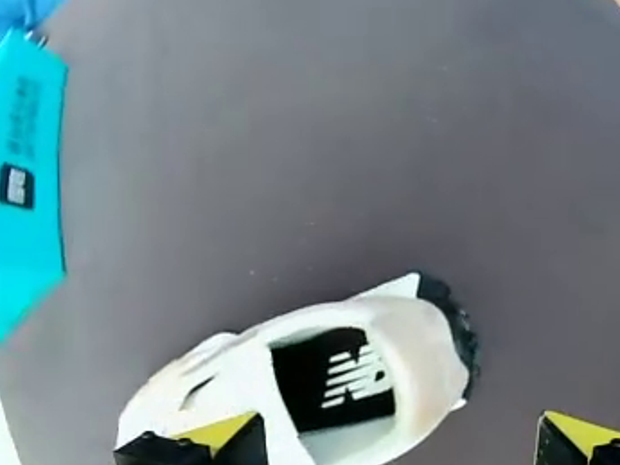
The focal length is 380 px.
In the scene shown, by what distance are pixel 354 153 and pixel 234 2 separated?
0.25 metres

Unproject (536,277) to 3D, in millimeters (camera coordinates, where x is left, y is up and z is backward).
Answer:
(-148, -28, -218)

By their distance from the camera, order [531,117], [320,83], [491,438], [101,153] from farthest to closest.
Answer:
[101,153] > [320,83] > [531,117] > [491,438]

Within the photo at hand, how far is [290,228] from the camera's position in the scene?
0.28m

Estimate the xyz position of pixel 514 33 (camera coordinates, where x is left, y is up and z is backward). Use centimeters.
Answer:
(-15.7, 17.4, -25.3)

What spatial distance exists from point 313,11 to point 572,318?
34.4cm

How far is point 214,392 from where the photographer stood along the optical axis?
0.19 metres

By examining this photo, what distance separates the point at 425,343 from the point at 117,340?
0.31 metres

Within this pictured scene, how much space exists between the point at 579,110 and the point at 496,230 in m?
0.12

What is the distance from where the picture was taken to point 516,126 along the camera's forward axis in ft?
0.79

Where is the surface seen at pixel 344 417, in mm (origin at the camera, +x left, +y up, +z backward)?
(-16, -108, -204)

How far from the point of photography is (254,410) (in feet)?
0.57

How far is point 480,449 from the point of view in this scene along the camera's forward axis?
0.21m

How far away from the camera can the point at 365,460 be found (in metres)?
0.16

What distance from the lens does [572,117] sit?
0.23 metres

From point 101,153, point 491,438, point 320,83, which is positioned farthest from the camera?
point 101,153

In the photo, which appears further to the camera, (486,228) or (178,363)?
(178,363)

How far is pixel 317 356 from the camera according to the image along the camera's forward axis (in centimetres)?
21.8

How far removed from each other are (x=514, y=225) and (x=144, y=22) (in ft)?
1.66

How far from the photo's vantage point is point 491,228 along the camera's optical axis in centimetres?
23.4

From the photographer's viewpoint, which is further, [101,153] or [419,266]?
[101,153]

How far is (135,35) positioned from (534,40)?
467 mm

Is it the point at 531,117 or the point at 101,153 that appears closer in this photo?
the point at 531,117
